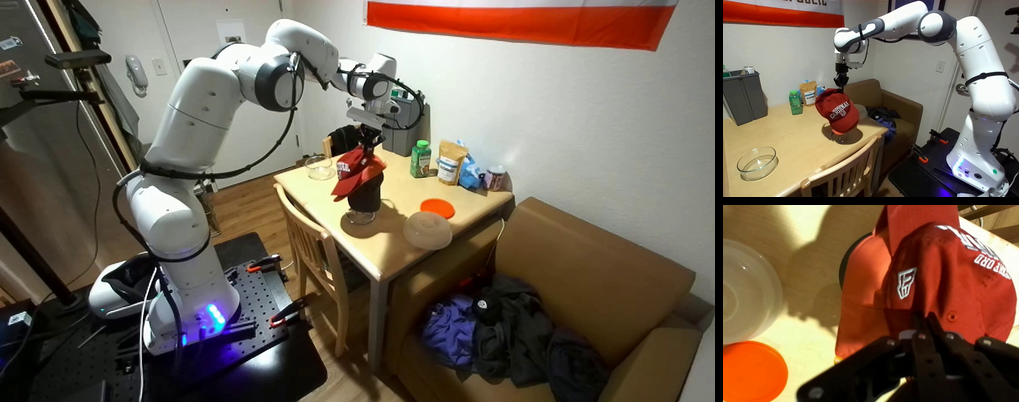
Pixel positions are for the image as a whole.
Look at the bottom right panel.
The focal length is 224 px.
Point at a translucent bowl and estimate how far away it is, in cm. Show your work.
Location: (727, 292)
Opposite edges: (733, 241), (733, 342)
Size in the image = 342 − 241 = 101 px
Real size ≈ 18.6 cm
Distance from the camera = focal length × real size / size in the image = 224 × 18.6 / 101 = 41.3 cm
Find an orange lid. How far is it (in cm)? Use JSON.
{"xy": [747, 374], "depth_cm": 48.4}
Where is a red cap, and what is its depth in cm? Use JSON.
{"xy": [953, 280], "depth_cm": 16.5}
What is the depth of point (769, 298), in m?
0.434
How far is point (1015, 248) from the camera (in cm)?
52.4
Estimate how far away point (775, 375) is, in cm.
50.1
